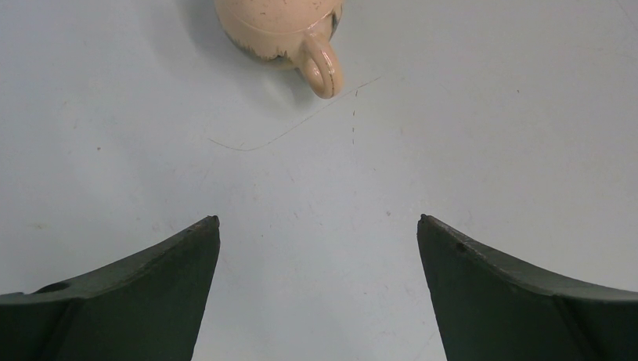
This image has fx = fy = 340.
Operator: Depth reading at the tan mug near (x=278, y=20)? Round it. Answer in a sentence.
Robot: I'd say 23 cm.
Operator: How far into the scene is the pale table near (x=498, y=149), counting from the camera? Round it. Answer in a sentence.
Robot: It's 32 cm away.
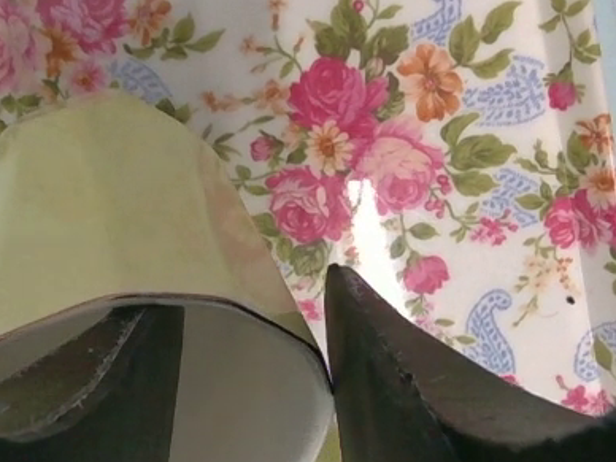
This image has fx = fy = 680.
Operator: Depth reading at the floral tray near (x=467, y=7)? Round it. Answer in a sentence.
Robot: I'd say 22 cm.
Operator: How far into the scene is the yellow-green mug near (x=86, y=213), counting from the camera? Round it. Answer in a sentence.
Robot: It's 15 cm away.
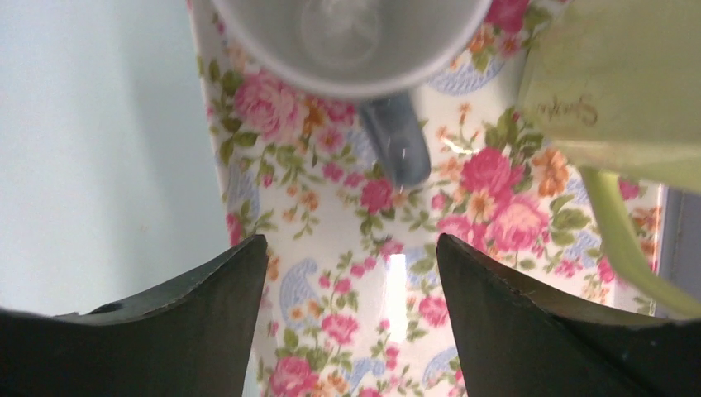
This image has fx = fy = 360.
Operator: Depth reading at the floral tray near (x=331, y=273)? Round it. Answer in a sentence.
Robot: I'd say 19 cm.
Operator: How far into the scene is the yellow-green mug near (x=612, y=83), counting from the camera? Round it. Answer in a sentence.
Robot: It's 10 cm away.
